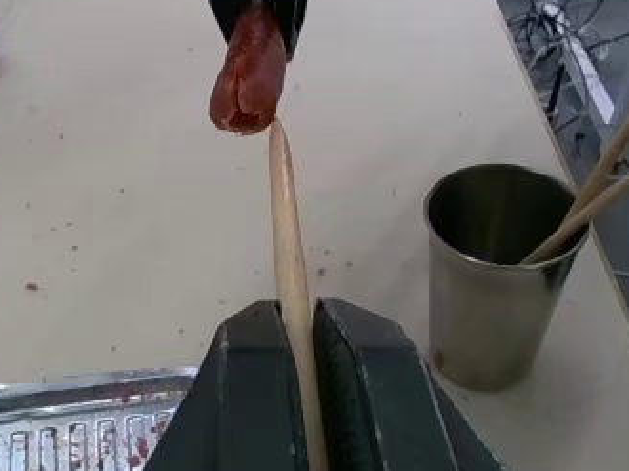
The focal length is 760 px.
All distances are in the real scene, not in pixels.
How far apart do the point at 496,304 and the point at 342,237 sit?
0.401 feet

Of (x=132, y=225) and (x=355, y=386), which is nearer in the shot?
(x=355, y=386)

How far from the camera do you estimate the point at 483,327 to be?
31.7cm

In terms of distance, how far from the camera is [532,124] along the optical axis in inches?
19.25

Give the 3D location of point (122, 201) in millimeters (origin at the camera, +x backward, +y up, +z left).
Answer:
(-445, 20, 115)

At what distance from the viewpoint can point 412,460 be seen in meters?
0.07

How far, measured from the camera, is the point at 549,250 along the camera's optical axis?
0.31 metres

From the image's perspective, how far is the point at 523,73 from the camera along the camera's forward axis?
0.54m

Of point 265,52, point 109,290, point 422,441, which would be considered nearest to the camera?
point 422,441

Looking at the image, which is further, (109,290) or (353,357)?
(109,290)

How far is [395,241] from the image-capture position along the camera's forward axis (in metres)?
0.41

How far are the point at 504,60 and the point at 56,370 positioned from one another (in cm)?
38.1

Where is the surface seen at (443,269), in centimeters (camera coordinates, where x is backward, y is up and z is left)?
(-31.3, -1.4, -5.2)

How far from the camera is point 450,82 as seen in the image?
533 millimetres

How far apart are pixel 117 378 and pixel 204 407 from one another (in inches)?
10.64

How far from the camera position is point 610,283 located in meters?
0.38

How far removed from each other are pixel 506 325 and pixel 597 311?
75 millimetres

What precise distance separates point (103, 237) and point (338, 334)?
359 millimetres

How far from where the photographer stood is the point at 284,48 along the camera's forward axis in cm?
22.4

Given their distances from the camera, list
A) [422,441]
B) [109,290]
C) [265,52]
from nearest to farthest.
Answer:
[422,441] < [265,52] < [109,290]

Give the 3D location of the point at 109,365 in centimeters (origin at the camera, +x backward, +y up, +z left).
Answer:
(-34.2, -6.1, 9.6)

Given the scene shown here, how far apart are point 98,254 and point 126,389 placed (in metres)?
0.11
